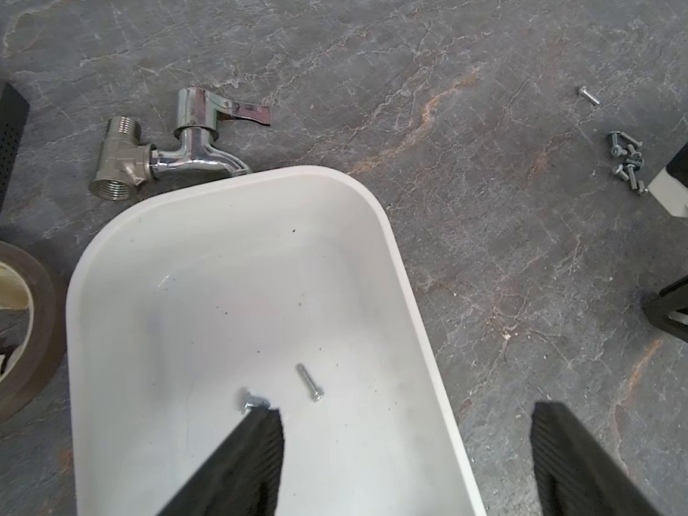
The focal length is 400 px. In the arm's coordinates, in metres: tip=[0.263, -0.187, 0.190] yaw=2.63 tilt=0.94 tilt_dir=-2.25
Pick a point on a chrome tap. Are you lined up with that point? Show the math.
Chrome tap: at (131, 163)
Where the gripper would land if lowered straight down: (342, 419)
Gap right in the image ≈ -0.147 m
Gap up in the image ≈ 0.142 m
Image right, in the arm's axes = (cos(yaw), sin(yaw)) = (cos(2.63), sin(2.63)) = (-0.872, 0.490)
Image up, in the arm's axes = (-sin(yaw), cos(yaw)) = (-0.490, -0.872)
Move = gap right * image right + gap up * image up = -0.147 * (-0.872, 0.490) + 0.142 * (-0.490, -0.872) = (0.059, -0.196) m
Goal = tip + move = (0.263, -0.187) + (0.059, -0.196) = (0.322, -0.383) m
Distance to move = sqrt(0.059^2 + (-0.196)^2) = 0.205 m
Lined up (within 0.02 m)? 0.205 >= 0.02, so no
